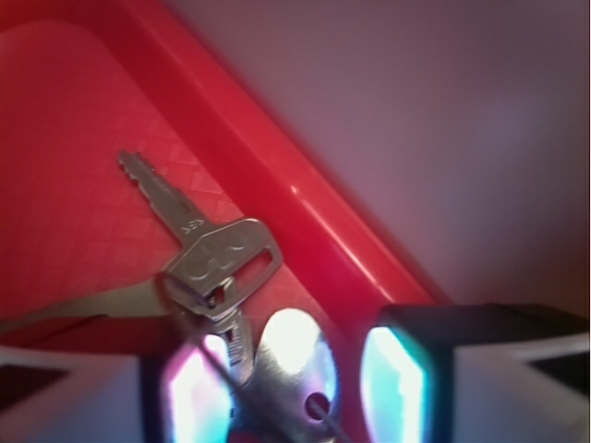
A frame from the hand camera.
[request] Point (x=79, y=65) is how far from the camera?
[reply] 105 millimeters.
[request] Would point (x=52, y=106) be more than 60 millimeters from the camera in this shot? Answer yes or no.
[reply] Yes.
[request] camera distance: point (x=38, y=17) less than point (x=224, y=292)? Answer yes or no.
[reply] No.
